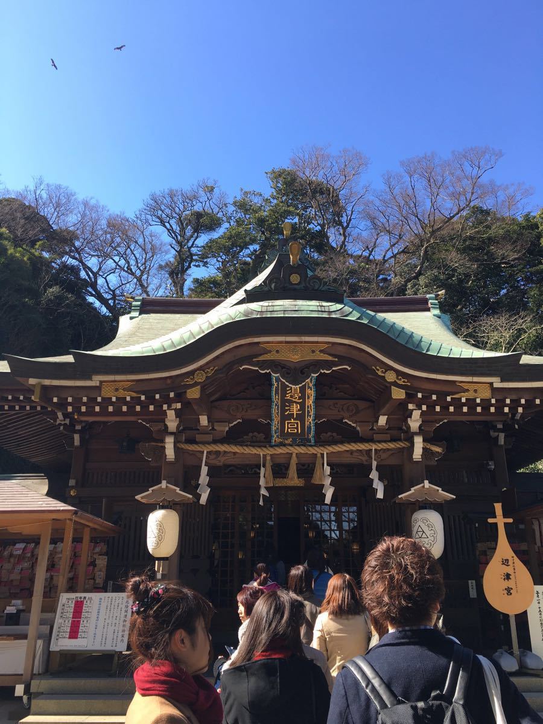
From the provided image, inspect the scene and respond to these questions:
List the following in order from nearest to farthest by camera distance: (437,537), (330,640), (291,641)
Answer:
(291,641), (330,640), (437,537)

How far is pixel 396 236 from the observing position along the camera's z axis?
1216 inches

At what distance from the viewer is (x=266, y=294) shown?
24.0ft

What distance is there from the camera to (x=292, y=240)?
7.42 m

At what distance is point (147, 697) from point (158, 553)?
5.12m

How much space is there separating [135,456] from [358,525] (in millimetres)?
3938

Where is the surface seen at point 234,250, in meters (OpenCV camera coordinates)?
(-2.18, -6.69, 31.11)

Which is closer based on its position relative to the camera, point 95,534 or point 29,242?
point 95,534

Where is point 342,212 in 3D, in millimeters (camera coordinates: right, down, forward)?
(4439, -9272, 32312)

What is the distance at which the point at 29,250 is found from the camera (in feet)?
91.1

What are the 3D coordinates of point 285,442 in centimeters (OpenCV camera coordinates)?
(19, 110, 713)

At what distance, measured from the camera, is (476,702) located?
1.50 meters

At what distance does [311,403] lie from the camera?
7008mm

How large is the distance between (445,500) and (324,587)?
2.45 m

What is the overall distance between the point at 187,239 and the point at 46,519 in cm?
3020

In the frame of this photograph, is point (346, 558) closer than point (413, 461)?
No

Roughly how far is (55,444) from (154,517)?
3.67 m

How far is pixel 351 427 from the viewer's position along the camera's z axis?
8.09 m

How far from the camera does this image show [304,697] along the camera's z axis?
1990 millimetres

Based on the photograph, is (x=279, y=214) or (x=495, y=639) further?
(x=279, y=214)

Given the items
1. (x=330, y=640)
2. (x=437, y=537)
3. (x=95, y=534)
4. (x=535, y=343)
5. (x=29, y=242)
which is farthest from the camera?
(x=29, y=242)

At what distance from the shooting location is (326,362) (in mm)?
6906

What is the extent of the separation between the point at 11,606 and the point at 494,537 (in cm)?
719
